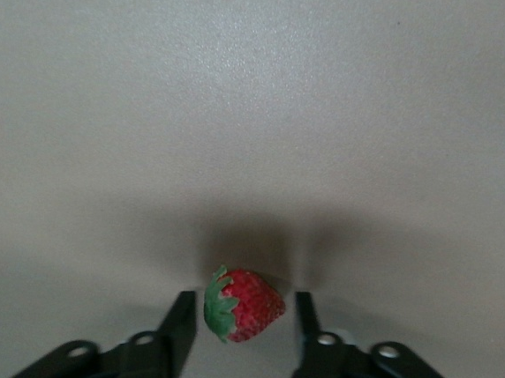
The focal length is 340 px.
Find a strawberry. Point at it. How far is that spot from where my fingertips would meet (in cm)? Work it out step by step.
Where the fingertips would meet: at (244, 310), depth ~ 16.4 cm
Strawberry: at (242, 303), depth ~ 14.0 cm
Forward = object depth - fingertip depth = 14.0 - 16.4 = -2.4 cm
Right of the fingertips ~ 0.1 cm
Down from the fingertips ~ -1.2 cm
Straight-line distance = sqrt(forward**2 + right**2 + down**2) = sqrt((-2.4)**2 + 0.1**2 + (-1.2)**2) = 2.7 cm
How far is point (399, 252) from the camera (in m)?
0.163
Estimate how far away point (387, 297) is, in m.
0.165
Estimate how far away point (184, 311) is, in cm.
14.1
